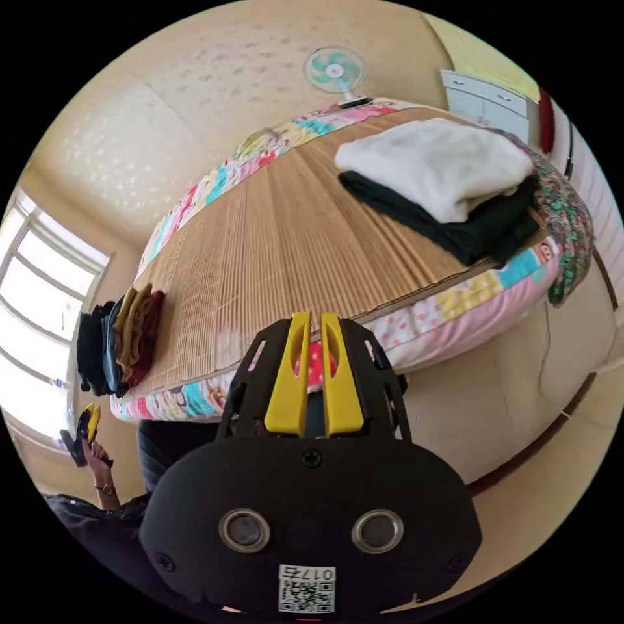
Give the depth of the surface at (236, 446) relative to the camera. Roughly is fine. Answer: 5 cm
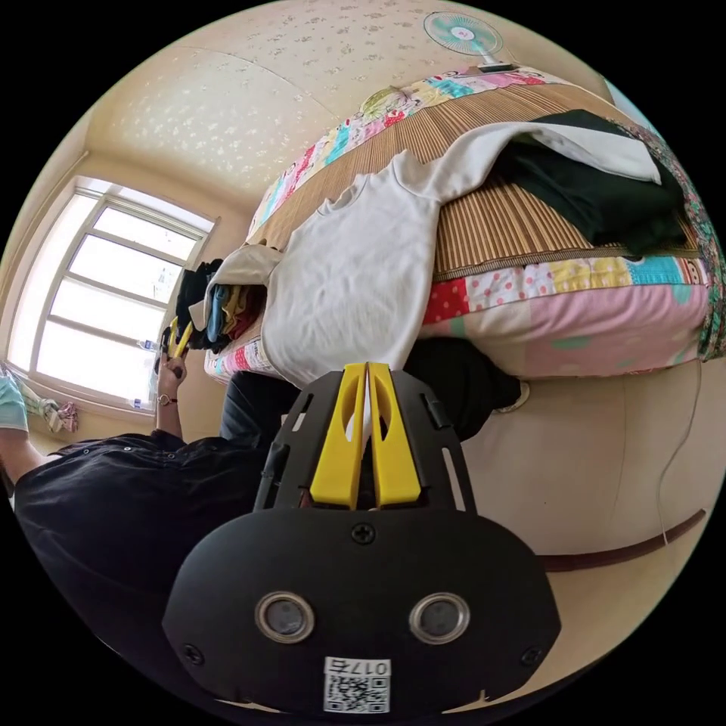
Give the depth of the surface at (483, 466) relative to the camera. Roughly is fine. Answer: 72 cm
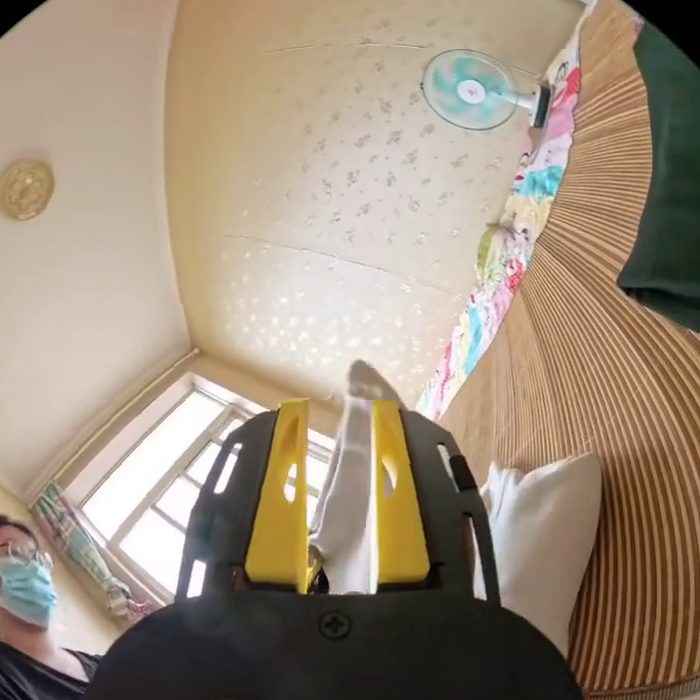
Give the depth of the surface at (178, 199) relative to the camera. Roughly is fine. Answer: 205 cm
